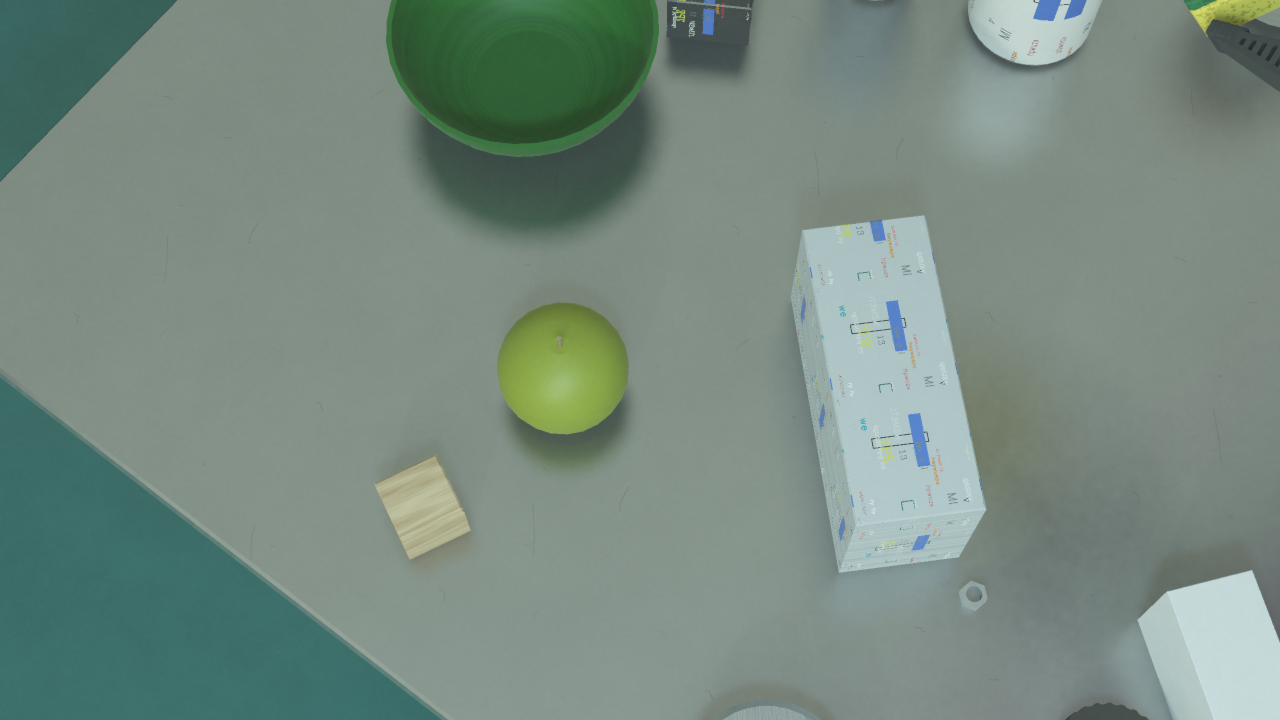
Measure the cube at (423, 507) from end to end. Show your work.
Real span ≈ 4.5 cm
Opposite edges: (405, 469), (441, 544)
Span in the image = √((441 - 405)² + (544 - 469)²) = 83 px
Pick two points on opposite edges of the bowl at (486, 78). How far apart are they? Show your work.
Real span ≈ 14.0 cm
Opposite edges: (396, 78), (645, 78)
Span in the image = 645 - 396 = 249 px
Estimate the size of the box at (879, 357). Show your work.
Real span ≈ 17.9 cm
Opposite edges: (856, 223), (916, 562)
Span in the image = √((916 - 856)² + (562 - 223)²) = 344 px
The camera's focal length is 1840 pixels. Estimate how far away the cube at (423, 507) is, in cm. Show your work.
Distance from the camera = focal length × real span / span in the image = 1840 × 4.5 / 83 = 99.8 cm
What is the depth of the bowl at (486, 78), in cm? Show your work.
Distance from the camera = focal length × real span / span in the image = 1840 × 14.0 / 249 = 103.5 cm
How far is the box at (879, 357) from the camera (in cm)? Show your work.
Distance from the camera = focal length × real span / span in the image = 1840 × 17.9 / 344 = 95.7 cm
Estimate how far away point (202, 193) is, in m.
1.061
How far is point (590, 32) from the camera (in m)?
1.088
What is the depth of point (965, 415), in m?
0.913
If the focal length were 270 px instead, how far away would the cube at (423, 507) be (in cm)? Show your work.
Distance from the camera = focal length × real span / span in the image = 270 × 4.5 / 83 = 14.6 cm
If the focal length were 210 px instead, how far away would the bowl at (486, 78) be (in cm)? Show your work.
Distance from the camera = focal length × real span / span in the image = 210 × 14.0 / 249 = 11.8 cm
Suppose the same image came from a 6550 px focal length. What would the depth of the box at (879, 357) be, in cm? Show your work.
Distance from the camera = focal length × real span / span in the image = 6550 × 17.9 / 344 = 340.8 cm
